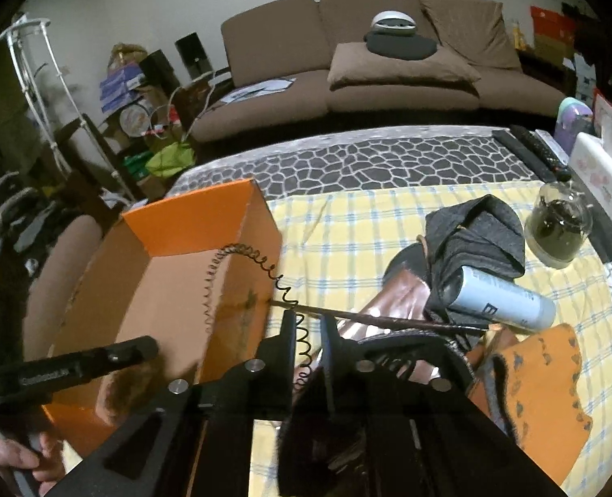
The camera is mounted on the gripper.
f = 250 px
Is the spot at pixel [128, 107] nearer than 500 mm to the camera or not? -> no
What's the depth to the spot at pixel [422, 204]? -> about 287 mm
Which object, the spot at pixel [390, 74] or the spot at pixel [257, 132], has more distance to the camera? -> the spot at pixel [257, 132]
The spot at pixel [468, 266] or the spot at pixel [179, 152]: which one is farther away from the camera? -> the spot at pixel [179, 152]
How far does the camera sit from the spot at pixel [293, 74]? -> about 1159 mm
Let me check the distance from the spot at pixel [257, 132] to the spot at pixel [422, 204]. -> about 822 mm
